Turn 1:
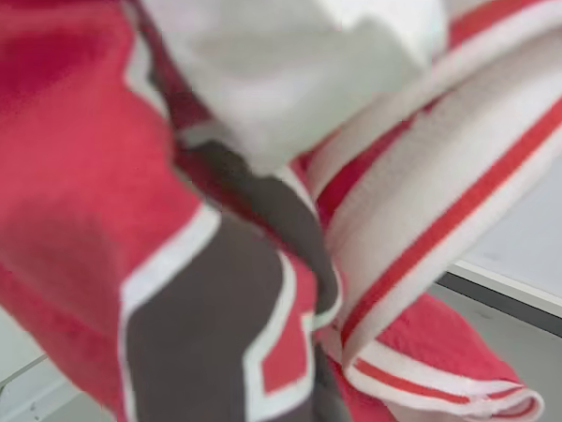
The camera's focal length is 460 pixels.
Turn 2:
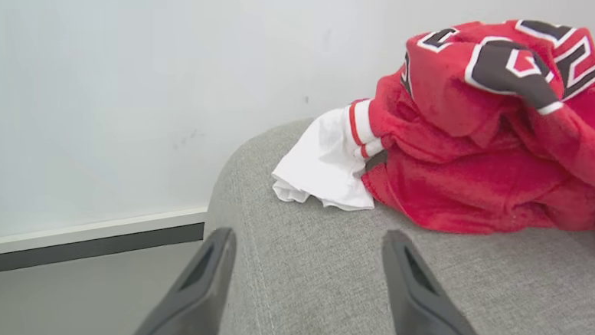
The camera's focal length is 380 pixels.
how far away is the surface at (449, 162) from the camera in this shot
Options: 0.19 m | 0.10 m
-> 0.19 m
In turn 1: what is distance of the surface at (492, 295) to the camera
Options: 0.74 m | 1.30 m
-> 0.74 m
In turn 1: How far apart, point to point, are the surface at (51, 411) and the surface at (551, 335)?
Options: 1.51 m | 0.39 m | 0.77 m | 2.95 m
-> 0.77 m
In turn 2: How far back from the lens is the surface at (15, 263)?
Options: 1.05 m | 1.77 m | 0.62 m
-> 0.62 m
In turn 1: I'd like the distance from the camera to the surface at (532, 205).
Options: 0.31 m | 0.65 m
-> 0.65 m
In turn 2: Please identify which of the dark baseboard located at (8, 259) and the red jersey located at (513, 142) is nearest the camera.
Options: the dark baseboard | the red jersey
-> the red jersey
